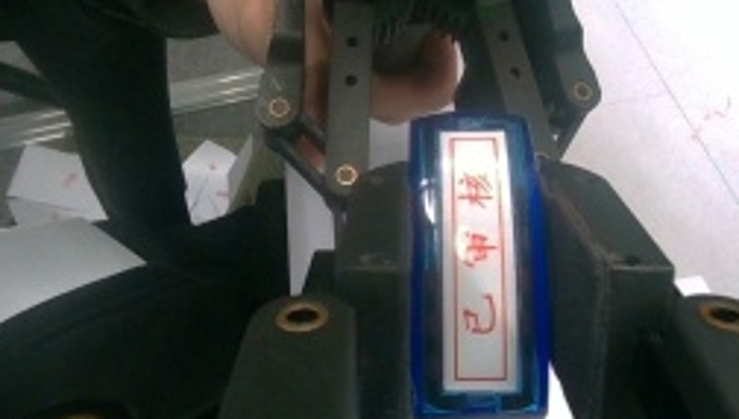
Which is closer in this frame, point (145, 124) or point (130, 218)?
point (145, 124)

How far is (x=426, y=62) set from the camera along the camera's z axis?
0.207 metres

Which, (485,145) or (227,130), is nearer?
(485,145)

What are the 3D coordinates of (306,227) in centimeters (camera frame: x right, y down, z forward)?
(-2.9, 0.8, 30.0)

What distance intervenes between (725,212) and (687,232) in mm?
21

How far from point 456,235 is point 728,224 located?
0.223m

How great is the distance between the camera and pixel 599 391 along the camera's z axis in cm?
7.7

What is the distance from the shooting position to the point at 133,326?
29.1 cm

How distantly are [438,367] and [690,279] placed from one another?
0.672 ft

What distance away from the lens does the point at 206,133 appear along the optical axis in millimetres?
1407

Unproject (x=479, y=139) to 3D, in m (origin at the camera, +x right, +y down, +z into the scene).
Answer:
(0.016, -0.010, 0.093)

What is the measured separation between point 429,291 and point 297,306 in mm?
21

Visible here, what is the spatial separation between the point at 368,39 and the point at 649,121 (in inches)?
7.96

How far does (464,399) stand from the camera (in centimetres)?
8.3

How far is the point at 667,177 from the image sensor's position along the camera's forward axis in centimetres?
28.1

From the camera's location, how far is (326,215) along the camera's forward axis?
0.989 feet

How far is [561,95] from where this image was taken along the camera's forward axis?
0.165 metres

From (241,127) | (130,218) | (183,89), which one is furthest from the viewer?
(183,89)

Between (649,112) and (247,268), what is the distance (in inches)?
8.64

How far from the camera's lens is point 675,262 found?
0.837 feet

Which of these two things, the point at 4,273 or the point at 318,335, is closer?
the point at 318,335

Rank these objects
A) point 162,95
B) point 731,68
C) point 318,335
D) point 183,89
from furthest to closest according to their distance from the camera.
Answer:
point 183,89, point 162,95, point 731,68, point 318,335

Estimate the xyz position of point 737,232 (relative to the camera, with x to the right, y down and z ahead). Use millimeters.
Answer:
(156, 10, 258)
